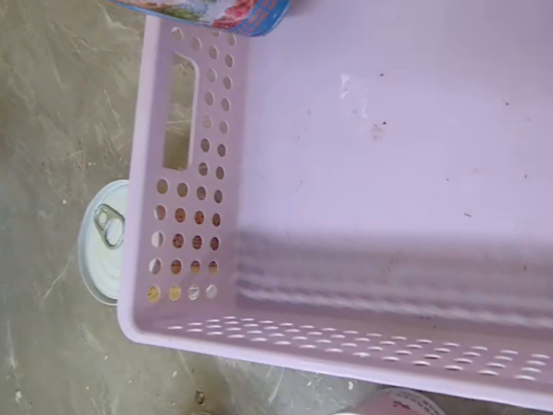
camera-to-spot at pixel [2, 237] distance: 53.7 cm
estimated depth of the spot at pixel [280, 340]: 27.3 cm
the spot at pixel [472, 96] depth: 28.7 cm
the spot at pixel [98, 234] distance to camera: 36.9 cm
